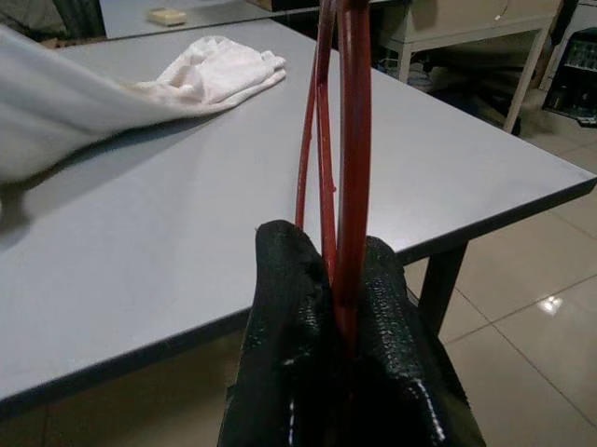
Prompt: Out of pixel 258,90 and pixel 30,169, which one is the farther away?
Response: pixel 258,90

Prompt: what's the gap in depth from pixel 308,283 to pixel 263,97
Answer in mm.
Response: ~398 mm

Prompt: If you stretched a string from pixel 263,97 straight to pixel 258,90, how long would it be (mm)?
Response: ~16 mm

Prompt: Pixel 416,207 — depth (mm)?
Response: ~283 mm

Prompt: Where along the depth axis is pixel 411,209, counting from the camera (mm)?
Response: ~282 mm

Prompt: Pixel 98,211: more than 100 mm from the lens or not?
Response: yep

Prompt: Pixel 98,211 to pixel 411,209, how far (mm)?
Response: ~237 mm

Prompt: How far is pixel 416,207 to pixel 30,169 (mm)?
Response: ~306 mm

